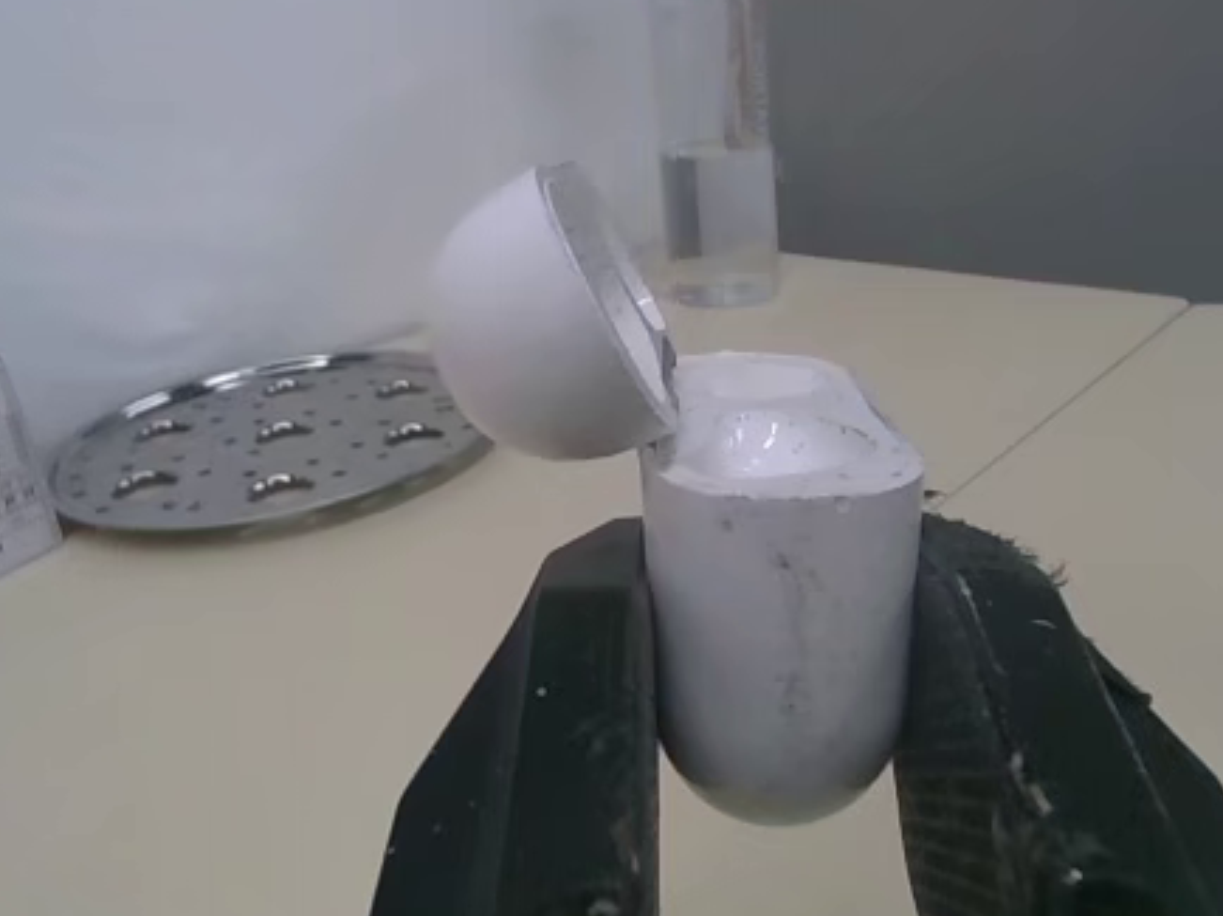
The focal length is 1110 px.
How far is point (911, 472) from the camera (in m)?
0.077
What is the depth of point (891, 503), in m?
0.075
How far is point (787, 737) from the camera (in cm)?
7.8
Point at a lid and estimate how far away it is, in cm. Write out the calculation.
Pixel: (553, 356)
Opposite edges: (481, 204), (606, 454)
Size in the image = √((606 - 481)² + (454 - 204)²) = 280 px
True size ≈ 2.0 cm
Depth = focal length × true size / size in the image = 1110 × 2.0 / 280 = 7.9 cm
